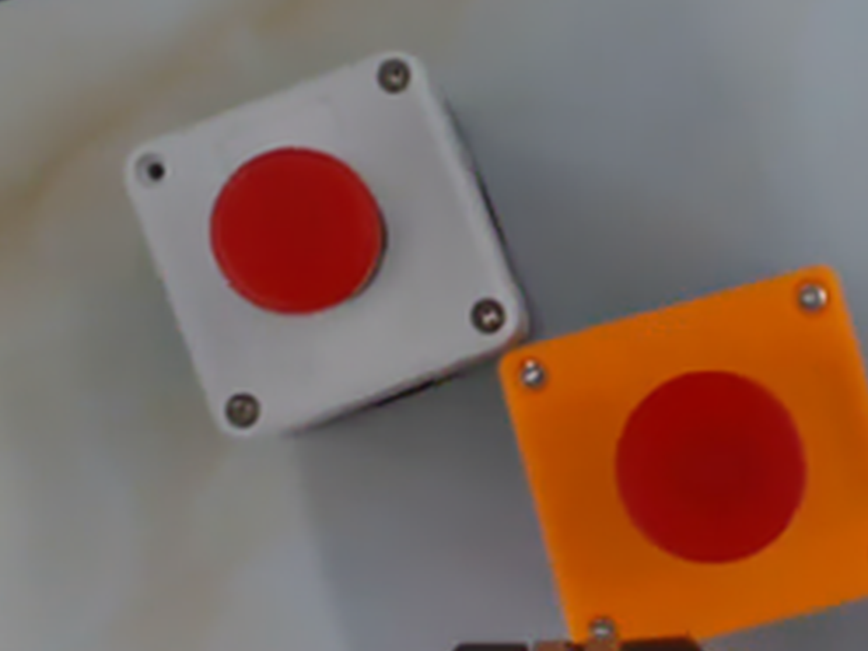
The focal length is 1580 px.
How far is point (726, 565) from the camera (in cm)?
34.5
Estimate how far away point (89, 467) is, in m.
0.423
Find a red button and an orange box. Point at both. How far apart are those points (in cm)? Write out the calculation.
Red button: at (299, 229), depth: about 32.5 cm
Orange box: at (694, 411), depth: about 32.8 cm
Gap in the image plane: about 9.0 cm
Depth gap = 32.8 - 32.5 = 0.3 cm
Total distance = sqrt(gap in the image plane^2 + depth gap^2) = sqrt(9.0^2 + 0.3^2) = 9.0 cm
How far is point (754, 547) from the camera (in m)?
0.326
